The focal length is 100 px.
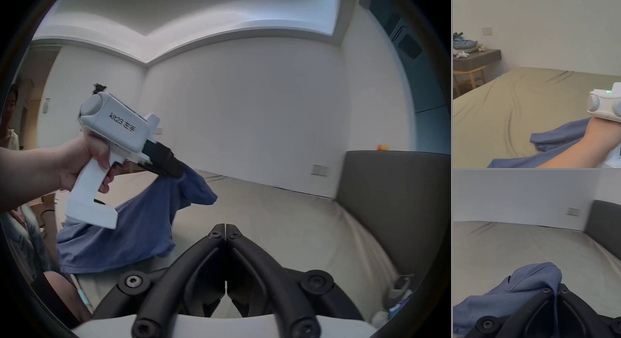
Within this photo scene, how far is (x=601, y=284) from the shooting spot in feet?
1.461

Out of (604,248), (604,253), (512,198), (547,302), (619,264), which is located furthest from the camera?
(512,198)

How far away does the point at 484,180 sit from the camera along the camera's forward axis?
77.7cm

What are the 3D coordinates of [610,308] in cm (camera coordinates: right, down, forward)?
(32.4, 27.2, 31.4)

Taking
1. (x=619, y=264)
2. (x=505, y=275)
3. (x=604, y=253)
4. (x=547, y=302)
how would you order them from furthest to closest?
(x=604, y=253) > (x=619, y=264) > (x=505, y=275) > (x=547, y=302)

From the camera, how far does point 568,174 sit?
83.0 cm

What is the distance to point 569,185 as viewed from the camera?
35.86 inches

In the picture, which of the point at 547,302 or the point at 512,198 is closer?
the point at 547,302

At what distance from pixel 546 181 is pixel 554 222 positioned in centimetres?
53.2

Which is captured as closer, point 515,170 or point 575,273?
point 575,273

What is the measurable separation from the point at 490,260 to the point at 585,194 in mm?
1285

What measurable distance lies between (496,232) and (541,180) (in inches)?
29.37

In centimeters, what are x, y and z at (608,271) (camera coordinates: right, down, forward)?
(48.0, 13.9, 53.6)

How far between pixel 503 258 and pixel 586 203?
1.203 meters

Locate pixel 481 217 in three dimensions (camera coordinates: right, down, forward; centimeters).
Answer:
(-69.5, -41.0, 102.4)

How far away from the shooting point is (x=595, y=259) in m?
0.658

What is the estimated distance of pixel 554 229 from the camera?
3.722 ft

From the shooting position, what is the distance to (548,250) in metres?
0.711

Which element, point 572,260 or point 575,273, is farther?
point 572,260

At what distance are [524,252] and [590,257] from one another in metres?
0.511

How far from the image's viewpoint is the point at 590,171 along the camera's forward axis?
0.789 m

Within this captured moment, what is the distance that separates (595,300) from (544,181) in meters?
1.170

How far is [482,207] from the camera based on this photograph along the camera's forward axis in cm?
95.9
